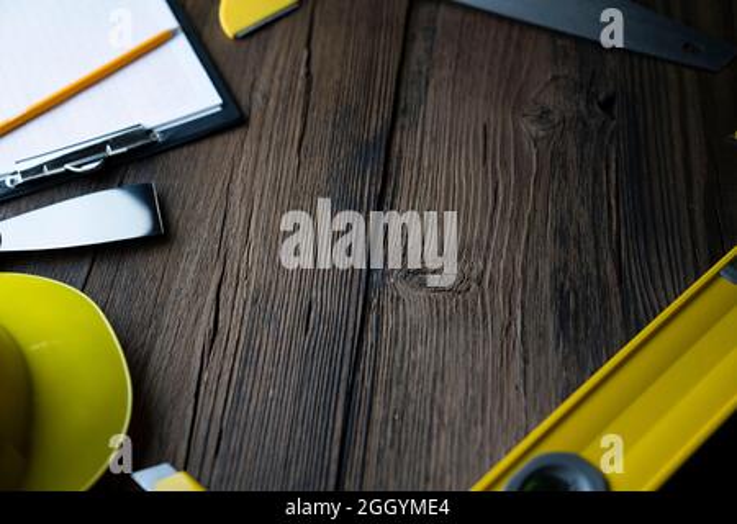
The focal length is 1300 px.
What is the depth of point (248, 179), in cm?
107.8
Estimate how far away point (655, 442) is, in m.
0.888
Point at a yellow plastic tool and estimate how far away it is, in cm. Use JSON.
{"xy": [166, 480], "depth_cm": 91.0}
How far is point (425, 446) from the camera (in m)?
0.932
